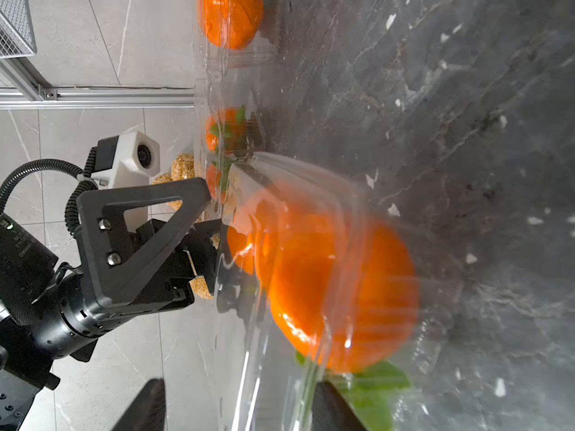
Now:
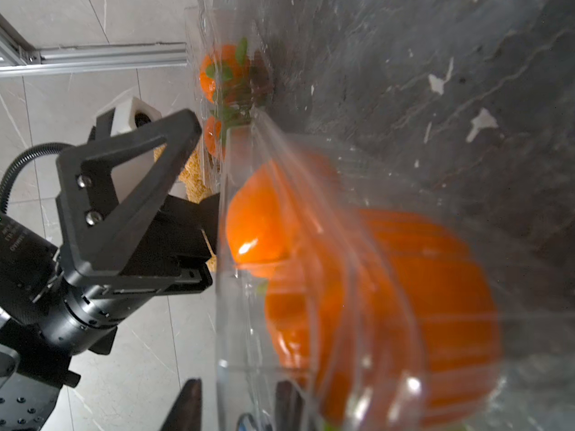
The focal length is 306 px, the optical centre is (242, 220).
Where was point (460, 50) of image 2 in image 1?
[381, 163]
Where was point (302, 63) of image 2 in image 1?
[288, 137]
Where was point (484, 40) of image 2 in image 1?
[391, 162]
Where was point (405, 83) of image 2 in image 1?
[353, 173]
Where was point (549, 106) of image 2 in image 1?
[420, 209]
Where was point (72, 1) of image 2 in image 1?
[92, 52]
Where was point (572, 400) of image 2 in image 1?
[438, 387]
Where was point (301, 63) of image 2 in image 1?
[287, 136]
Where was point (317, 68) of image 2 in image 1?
[298, 144]
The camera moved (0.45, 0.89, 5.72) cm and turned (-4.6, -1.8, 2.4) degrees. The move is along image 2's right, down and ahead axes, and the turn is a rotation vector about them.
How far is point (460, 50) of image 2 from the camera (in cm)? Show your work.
In image 1: (381, 163)
Lens distortion: small, but non-square pixels can throw off triangulation
Depth by eye ≈ 10.6 cm
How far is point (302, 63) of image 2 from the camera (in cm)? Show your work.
In image 1: (288, 137)
Lens distortion: small, but non-square pixels can throw off triangulation
Depth by eye ≈ 22.7 cm
